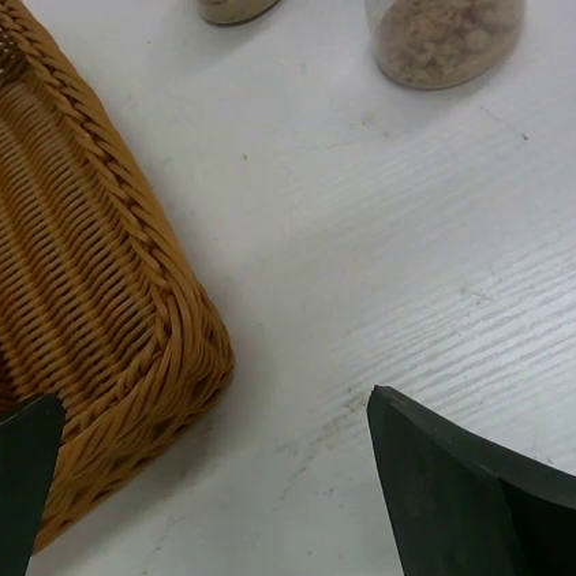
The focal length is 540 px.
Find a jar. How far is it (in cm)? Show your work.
Position in the image: (434, 44)
Edge pixels: (376, 44), (513, 44)
Span in the image = 513 − 376 = 137 px
Physical span ≈ 5.8 cm
Depth = focal length × physical span / span in the image = 540 × 5.8 / 137 = 22.9 cm
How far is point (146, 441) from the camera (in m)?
0.22
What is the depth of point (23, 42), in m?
0.27
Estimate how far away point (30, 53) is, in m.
0.27
